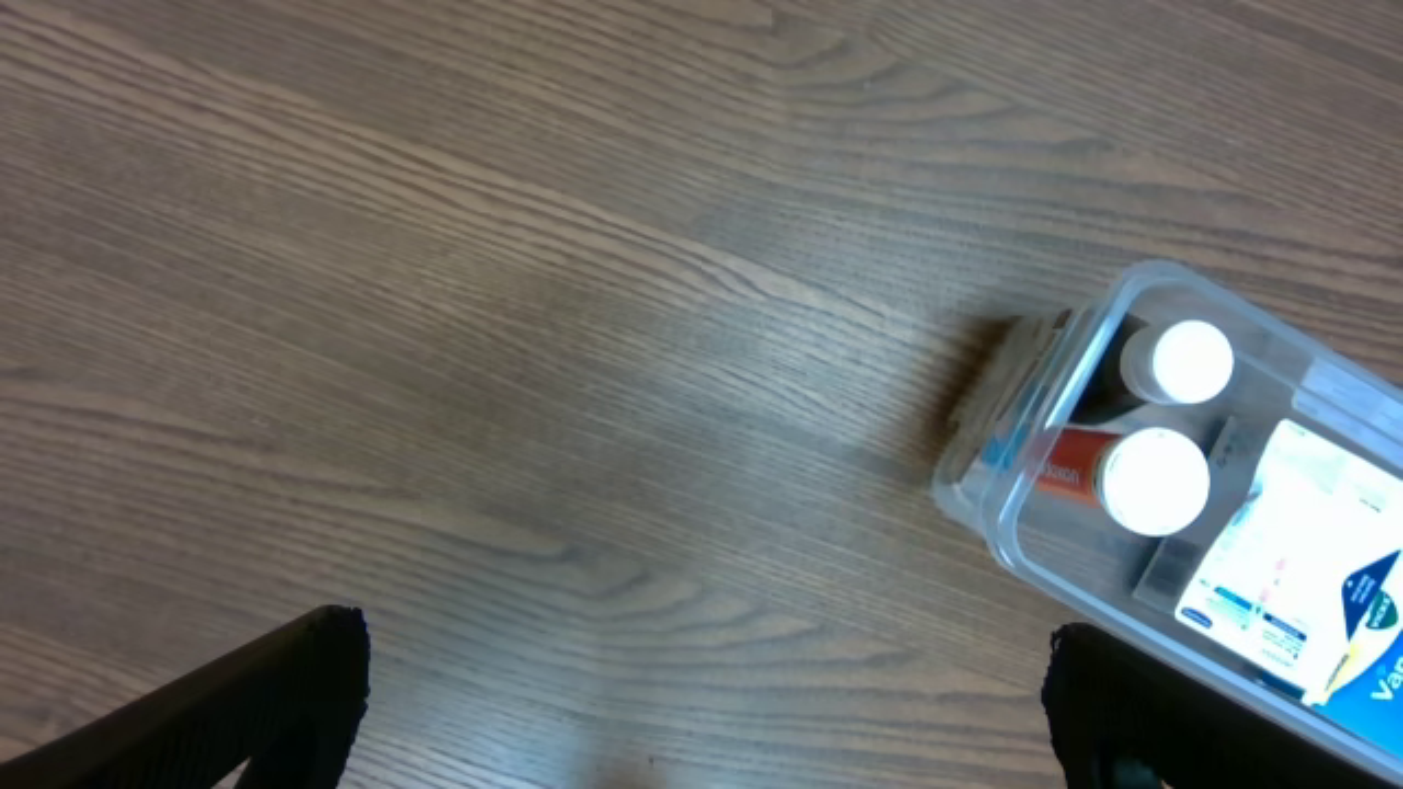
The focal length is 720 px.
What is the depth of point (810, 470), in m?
0.358
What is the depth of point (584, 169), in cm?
34.7
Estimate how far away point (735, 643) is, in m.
0.357
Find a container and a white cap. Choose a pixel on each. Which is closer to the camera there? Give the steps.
Container: at (1303, 417), depth ≈ 33.5 cm
White cap: at (1151, 474), depth ≈ 22.2 cm
Comparison: 22.2 < 33.5
Closer to the camera: white cap
